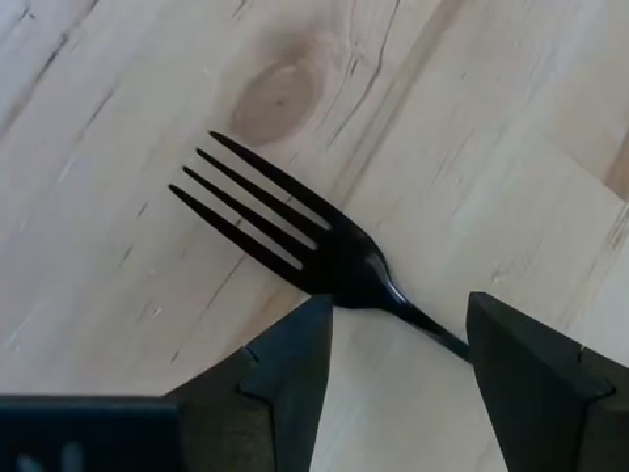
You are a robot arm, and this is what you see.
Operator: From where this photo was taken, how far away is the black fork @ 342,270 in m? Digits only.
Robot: 0.12
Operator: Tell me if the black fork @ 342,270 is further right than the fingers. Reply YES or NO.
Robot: NO
